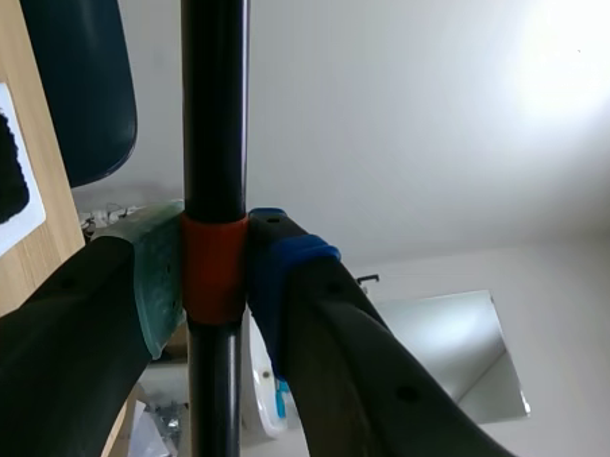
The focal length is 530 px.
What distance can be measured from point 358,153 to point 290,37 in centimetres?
57.4

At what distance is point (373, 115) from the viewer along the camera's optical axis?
180.5cm

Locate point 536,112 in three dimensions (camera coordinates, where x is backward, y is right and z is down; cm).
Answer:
(-191.4, 81.9, -41.3)

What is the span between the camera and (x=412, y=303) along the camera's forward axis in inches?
101.15

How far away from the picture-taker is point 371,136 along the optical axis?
188.7cm

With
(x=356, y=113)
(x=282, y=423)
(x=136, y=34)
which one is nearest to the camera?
(x=136, y=34)

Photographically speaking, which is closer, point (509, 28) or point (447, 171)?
point (509, 28)

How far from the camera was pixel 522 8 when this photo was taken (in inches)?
60.72

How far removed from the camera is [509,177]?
2.210 meters

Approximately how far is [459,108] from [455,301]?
42.47 inches

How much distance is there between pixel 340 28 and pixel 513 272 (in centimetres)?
166.1

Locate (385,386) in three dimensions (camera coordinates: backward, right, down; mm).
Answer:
(-70, 10, 21)

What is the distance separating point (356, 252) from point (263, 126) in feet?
3.073

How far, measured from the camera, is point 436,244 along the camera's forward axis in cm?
254.4

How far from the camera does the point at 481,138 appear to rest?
1982 millimetres

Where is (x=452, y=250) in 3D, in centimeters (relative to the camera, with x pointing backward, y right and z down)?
(-260.8, 70.8, 10.3)

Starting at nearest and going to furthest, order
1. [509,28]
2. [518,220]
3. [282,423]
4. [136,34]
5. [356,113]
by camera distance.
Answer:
1. [136,34]
2. [509,28]
3. [356,113]
4. [282,423]
5. [518,220]

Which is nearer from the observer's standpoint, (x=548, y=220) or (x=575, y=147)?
(x=575, y=147)

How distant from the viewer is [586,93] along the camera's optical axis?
6.121 feet

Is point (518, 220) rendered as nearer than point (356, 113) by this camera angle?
No

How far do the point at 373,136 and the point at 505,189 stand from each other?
727mm

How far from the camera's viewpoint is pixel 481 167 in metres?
2.130

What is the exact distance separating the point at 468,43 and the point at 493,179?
740 mm
